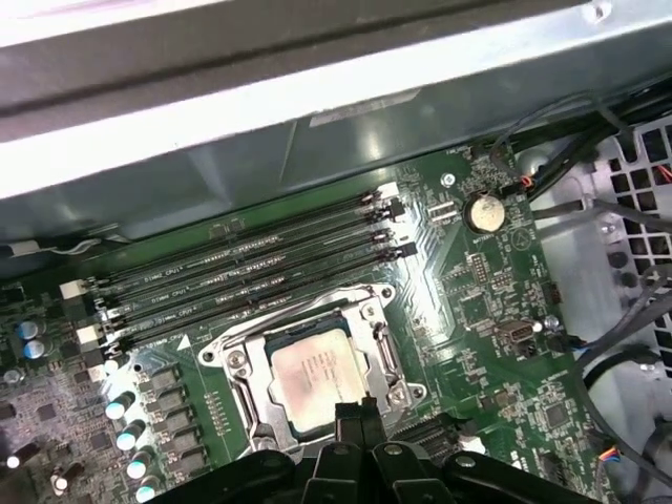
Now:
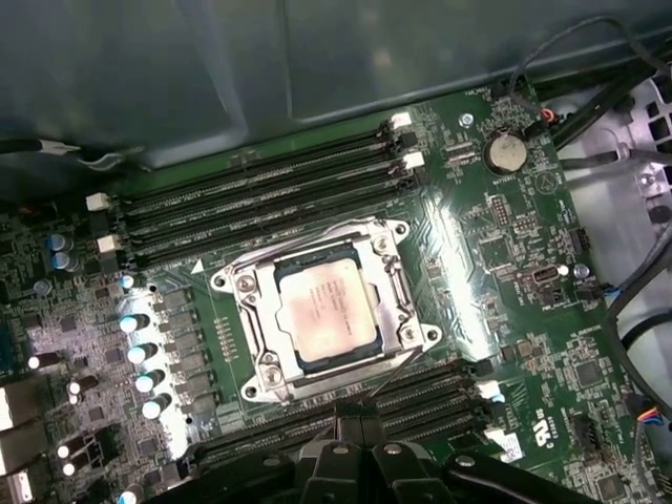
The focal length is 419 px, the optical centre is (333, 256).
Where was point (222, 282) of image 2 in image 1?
[210, 357]
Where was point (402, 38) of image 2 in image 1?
[399, 132]
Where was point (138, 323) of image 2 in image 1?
[125, 408]
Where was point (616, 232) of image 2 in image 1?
[580, 278]
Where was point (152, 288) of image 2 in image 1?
[137, 367]
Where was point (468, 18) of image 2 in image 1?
[463, 112]
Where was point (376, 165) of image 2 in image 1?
[362, 229]
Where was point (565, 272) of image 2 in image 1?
[539, 329]
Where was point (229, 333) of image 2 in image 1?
[220, 407]
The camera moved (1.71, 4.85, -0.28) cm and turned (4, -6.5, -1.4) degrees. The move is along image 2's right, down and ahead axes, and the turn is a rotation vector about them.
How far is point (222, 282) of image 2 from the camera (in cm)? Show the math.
Match in image 1: (210, 357)
Lens distortion: small
Without the rotation = (210, 357) rotated by (-4, 6.5, 1.4) degrees = (256, 383)
Disparity in y = 383 - 282 = 101 px
Pixels from centre = 383 - 256 = 127 px
Depth = (focal length · move down - pixels from centre · move ahead) / disparity = (419 · 4.85 - 127 · (-0.28)) / 101 = (2032.15 - (-35.56)) / 101 = 2067.71 / 101 = 20.5 cm
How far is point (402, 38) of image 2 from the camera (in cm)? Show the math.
Match in image 1: (399, 132)
Lens distortion: small
Without the rotation = (399, 132) rotated by (-4, 6.5, 1.4) degrees = (450, 163)
Disparity in y = 163 - 38 = 125 px
Pixels from centre = 163 - 256 = -93 px
Depth = (focal length · move down - pixels from centre · move ahead) / disparity = (419 · 4.85 - (-93) · (-0.28)) / 125 = (2032.15 - 26.04) / 125 = 2006.11 / 125 = 16.0 cm
